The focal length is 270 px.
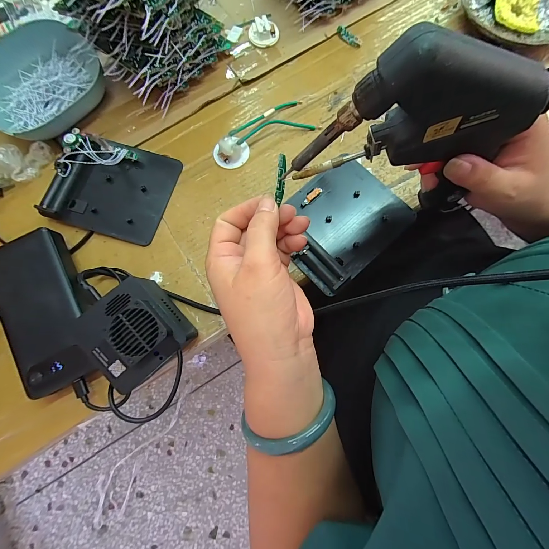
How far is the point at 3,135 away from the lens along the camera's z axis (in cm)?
30.3

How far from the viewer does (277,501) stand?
179 mm

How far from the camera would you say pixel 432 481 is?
12.0 centimetres

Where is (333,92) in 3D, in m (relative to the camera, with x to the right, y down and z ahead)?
(0.074, -0.231, 0.342)

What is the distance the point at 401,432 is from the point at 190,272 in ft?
0.767

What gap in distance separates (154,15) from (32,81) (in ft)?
0.590

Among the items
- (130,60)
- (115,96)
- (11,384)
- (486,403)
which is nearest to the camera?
(486,403)

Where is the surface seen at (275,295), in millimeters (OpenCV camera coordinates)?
(0, 13, 164)

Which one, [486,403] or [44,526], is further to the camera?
[44,526]

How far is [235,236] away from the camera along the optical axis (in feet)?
0.678

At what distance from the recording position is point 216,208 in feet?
1.017

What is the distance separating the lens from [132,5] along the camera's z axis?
0.811ft

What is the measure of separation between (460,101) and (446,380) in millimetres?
148

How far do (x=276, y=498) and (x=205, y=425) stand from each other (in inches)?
34.82

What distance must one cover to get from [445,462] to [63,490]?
1.246m

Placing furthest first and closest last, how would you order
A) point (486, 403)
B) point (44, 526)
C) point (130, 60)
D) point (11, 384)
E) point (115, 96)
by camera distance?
point (44, 526), point (115, 96), point (130, 60), point (11, 384), point (486, 403)

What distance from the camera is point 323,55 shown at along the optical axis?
35.5 centimetres

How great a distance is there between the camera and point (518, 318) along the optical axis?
0.547ft

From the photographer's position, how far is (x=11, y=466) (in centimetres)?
24.9

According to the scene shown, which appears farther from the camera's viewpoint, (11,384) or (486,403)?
(11,384)

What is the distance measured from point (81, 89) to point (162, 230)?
0.217 meters

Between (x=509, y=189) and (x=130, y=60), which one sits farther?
(x=130, y=60)

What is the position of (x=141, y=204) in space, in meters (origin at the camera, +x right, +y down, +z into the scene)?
(-0.154, -0.081, 0.311)
